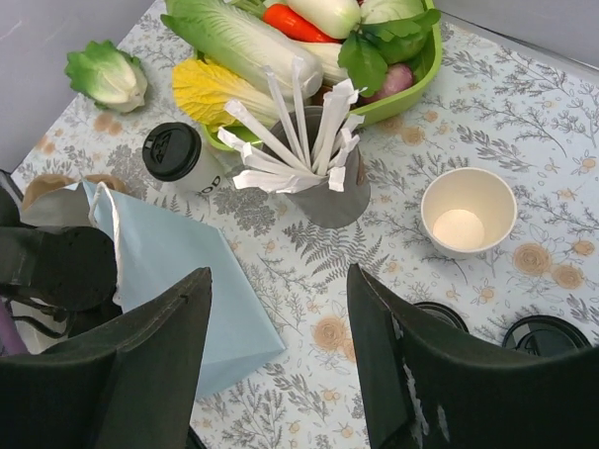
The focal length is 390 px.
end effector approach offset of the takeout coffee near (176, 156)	33.6 cm
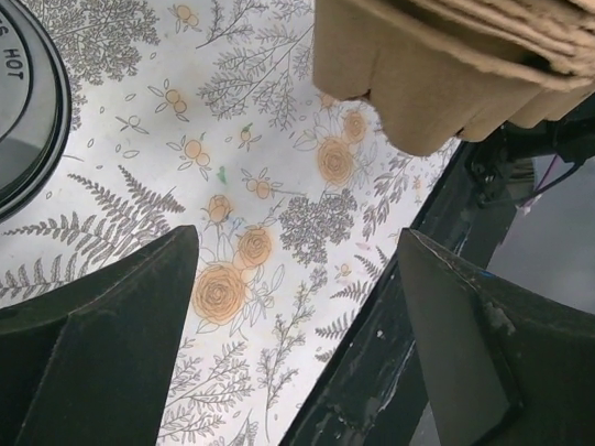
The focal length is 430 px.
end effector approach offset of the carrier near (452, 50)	1.9 cm
